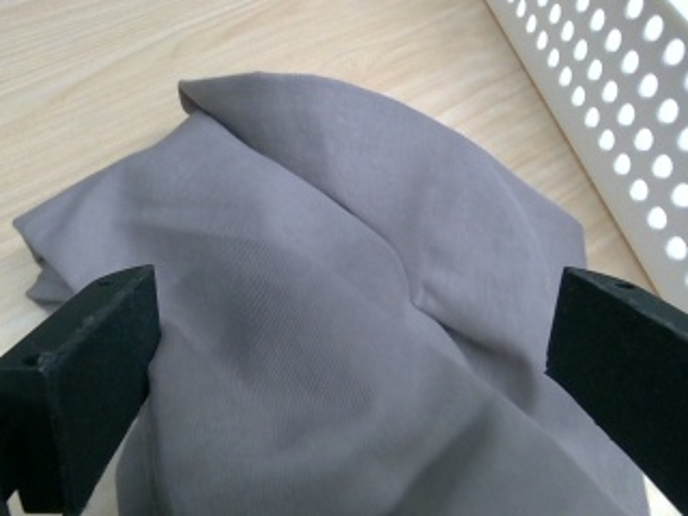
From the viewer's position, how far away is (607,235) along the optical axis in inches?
8.86

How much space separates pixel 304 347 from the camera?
119 mm

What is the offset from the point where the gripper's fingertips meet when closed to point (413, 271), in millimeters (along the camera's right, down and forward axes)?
(22, -3, 48)

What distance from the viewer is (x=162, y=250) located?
144 mm

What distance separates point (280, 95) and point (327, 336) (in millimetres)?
85

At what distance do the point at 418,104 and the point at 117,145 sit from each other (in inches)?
6.25

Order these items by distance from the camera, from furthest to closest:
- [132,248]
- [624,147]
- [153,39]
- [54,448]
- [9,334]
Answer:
[153,39]
[624,147]
[9,334]
[132,248]
[54,448]

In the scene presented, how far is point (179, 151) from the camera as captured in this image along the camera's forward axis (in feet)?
0.528

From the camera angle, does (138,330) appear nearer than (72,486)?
No

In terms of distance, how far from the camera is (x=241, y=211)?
142 millimetres

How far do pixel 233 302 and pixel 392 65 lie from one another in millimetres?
200

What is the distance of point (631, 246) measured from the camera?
0.729 ft

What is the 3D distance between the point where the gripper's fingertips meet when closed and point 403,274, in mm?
49

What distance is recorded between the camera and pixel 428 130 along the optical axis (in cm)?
16.8

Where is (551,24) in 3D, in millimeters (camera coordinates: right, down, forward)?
(109, -123, 252)

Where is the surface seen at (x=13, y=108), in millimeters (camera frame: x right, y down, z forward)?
(-171, -78, 230)

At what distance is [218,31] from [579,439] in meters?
0.275

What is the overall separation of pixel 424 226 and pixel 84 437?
0.124 m

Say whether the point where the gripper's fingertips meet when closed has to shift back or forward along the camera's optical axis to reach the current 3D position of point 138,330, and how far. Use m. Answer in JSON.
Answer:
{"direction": "back", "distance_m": 0.030}

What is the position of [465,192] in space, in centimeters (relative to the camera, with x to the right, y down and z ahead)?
(4.2, -2.3, 16.7)

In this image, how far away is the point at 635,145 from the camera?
8.34 inches

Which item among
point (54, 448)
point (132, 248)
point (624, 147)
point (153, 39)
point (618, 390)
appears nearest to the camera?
point (54, 448)

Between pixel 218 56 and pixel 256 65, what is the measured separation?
2.3 cm

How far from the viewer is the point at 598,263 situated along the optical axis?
216mm

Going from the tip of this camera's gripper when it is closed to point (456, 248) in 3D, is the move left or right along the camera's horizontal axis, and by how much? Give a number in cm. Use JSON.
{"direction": "right", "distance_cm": 3.7}

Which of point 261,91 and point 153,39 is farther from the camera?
point 153,39
